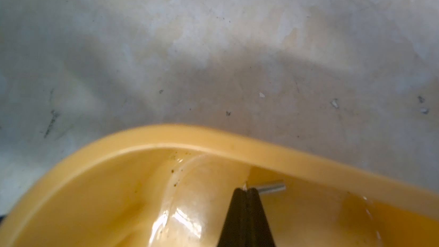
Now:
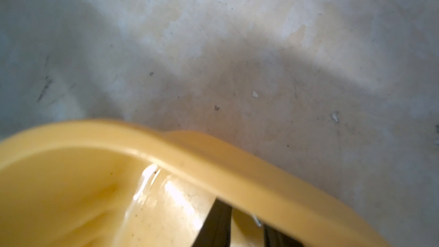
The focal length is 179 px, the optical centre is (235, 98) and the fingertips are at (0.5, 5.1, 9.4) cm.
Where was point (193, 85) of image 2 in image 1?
[202, 96]
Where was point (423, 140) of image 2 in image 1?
[410, 111]
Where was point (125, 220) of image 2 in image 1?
[151, 238]
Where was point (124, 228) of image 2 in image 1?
out of view
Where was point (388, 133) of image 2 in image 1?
[381, 109]
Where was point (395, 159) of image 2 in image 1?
[390, 131]
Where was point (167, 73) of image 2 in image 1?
[176, 89]
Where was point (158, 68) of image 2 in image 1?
[167, 85]
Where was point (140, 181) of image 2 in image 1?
[161, 196]
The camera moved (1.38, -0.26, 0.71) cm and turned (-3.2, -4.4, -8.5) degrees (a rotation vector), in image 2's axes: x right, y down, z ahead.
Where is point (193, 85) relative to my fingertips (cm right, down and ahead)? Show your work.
Same point in image 1: (202, 96)
Lens distortion: small
With the camera's turn undone = (202, 96) rotated by (3.2, 4.4, 8.5) degrees = (217, 82)
Disparity in x = 217 - 193 = 24 px
Pixels from centre = 217 - 235 = -18 px
Depth = (focal length · move right - pixels from centre · move ahead) / disparity = (179 · 1.38 - (-18) · 0.71) / 24 = (247.02 - (-12.78)) / 24 = 259.8 / 24 = 10.8 cm
Right of the camera = (x - centre x) · depth / focal length = (193 - 235) · 10.8 / 179 = -2.5 cm
Down from the camera = (y - centre y) · depth / focal length = (85 - 98) · 10.8 / 179 = -0.8 cm
From the fingertips = (right, down, depth) - fingertips = (-2.5, -0.8, 10.8) - (0.5, 5.1, 9.4) = (-3.0, -5.9, 1.4) cm
Between the fingers? no
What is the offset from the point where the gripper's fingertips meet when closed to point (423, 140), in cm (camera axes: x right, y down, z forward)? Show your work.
Same point in image 1: (410, 111)
Lens distortion: small
With the camera's turn undone = (410, 111) rotated by (3.2, 4.4, 8.5) degrees = (434, 130)
Disparity in x = 434 - 423 = 11 px
Pixels from centre = 434 - 235 = 199 px
Depth = (focal length · move right - pixels from centre · move ahead) / disparity = (179 · 1.38 - 199 · 0.71) / 11 = (247.02 - 141.29) / 11 = 105.73 / 11 = 9.6 cm
Right of the camera ≈ 10.2 cm
Down from the camera ≈ 2.1 cm
From the fingertips = (right, down, depth) - fingertips = (10.2, 2.1, 9.6) - (0.5, 5.1, 9.4) = (9.7, -3.0, 0.2) cm
Between the fingers? no
